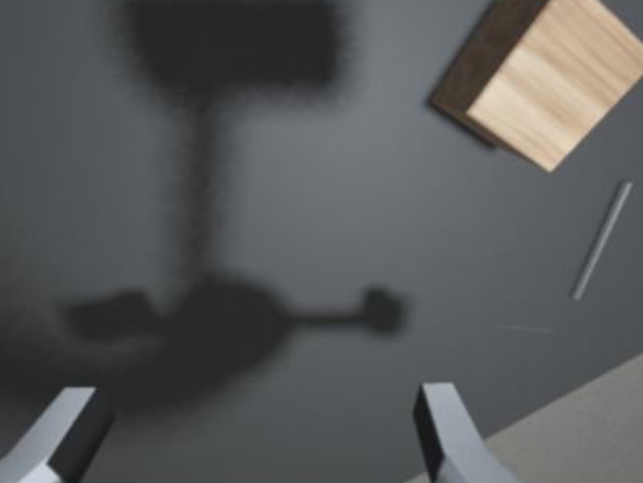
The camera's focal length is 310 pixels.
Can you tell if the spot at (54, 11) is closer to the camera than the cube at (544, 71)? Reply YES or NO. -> NO
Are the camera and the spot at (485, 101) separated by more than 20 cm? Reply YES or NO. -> NO
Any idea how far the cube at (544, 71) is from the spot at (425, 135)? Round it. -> ~5 cm
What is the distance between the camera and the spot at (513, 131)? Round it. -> The spot at (513, 131) sits about 9 cm away.
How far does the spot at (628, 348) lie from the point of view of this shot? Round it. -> Roughly 19 cm from the viewpoint.
